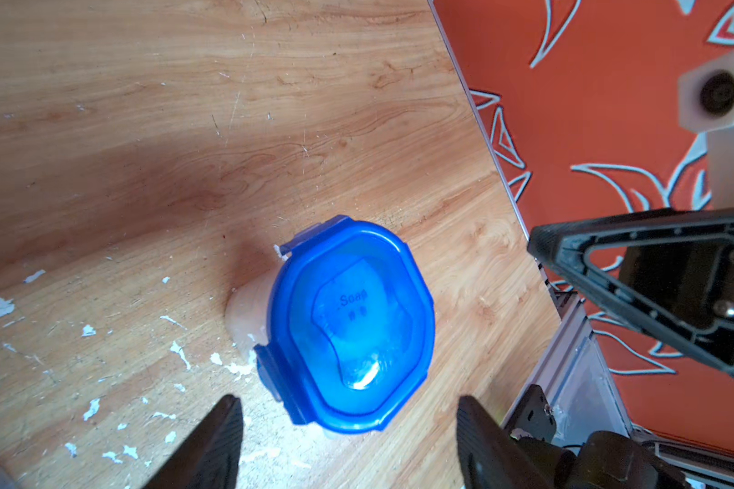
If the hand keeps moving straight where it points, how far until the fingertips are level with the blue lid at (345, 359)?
Roughly 1.2 in.
